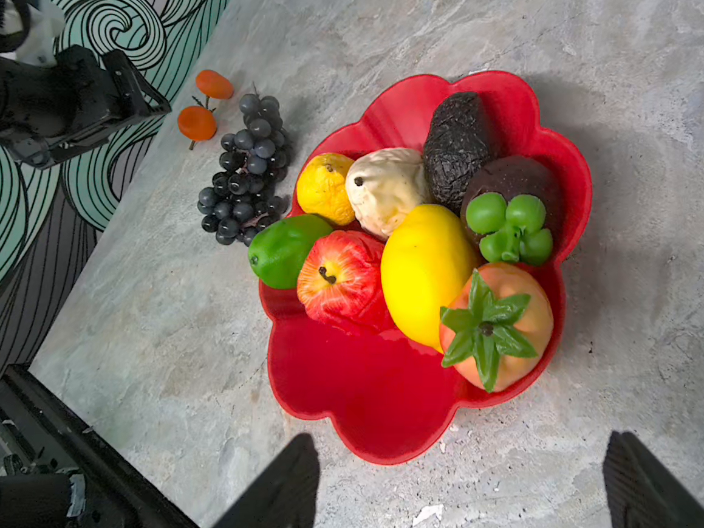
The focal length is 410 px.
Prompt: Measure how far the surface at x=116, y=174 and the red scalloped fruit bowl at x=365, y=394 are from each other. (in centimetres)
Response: 63.8 centimetres

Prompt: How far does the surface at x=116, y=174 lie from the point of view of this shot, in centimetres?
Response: That's 75.5 centimetres.

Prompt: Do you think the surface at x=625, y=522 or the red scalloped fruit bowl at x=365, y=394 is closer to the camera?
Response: The surface at x=625, y=522 is closer to the camera.

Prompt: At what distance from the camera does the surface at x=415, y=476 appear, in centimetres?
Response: Close to 27.2 centimetres.

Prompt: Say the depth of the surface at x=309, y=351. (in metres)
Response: 0.318 metres or so.

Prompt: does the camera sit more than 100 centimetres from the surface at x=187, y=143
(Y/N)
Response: N

